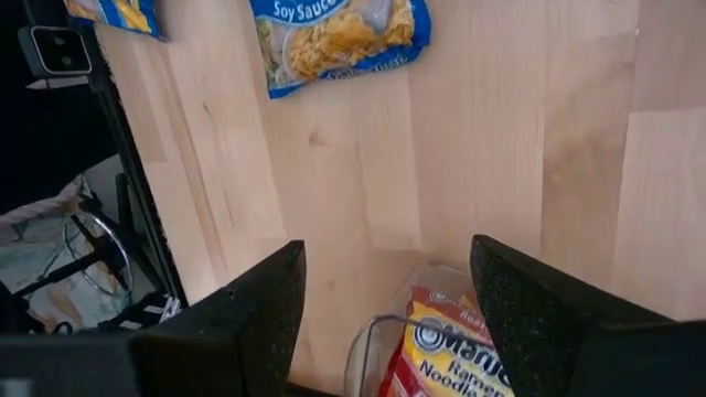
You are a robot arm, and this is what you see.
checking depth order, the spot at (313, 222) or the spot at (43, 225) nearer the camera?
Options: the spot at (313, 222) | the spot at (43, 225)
the spot at (313, 222)
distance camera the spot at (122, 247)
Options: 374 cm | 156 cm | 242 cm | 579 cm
156 cm
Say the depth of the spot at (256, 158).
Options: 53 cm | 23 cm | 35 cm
35 cm
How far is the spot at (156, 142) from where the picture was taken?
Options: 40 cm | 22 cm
40 cm
